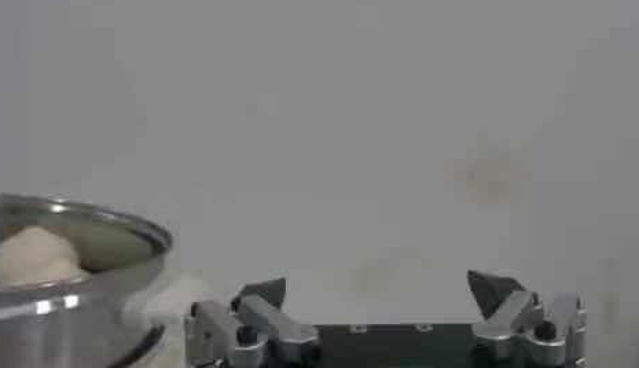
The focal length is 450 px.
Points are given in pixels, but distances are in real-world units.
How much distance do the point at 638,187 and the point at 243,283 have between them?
63.7cm

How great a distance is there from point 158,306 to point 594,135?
64.6 cm

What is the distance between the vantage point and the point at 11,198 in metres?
0.486

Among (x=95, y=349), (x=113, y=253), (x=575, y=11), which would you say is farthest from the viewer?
(x=575, y=11)

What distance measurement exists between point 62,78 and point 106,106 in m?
0.077

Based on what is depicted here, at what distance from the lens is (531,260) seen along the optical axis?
0.680 metres

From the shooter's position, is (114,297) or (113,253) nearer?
(114,297)

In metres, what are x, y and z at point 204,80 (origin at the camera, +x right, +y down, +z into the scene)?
(-0.172, -0.157, 0.691)

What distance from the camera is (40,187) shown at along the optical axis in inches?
28.45

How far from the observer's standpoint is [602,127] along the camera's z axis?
0.649m

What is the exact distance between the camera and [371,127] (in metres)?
0.680

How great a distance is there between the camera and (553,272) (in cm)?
67.9

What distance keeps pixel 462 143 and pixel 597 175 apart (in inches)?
8.58

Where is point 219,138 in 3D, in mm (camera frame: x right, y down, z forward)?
(-151, -70, 699)

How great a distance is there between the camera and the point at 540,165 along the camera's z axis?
2.177ft

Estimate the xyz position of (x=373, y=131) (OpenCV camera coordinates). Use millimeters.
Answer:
(83, -81, 680)

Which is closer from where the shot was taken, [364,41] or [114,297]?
[114,297]

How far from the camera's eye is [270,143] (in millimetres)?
694

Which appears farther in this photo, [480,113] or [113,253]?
[480,113]

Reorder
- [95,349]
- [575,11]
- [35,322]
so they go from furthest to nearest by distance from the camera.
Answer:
[575,11], [95,349], [35,322]

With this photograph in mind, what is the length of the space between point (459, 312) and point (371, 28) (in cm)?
46.2

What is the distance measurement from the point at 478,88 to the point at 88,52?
59.2cm

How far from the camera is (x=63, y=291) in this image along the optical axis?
28.4 centimetres
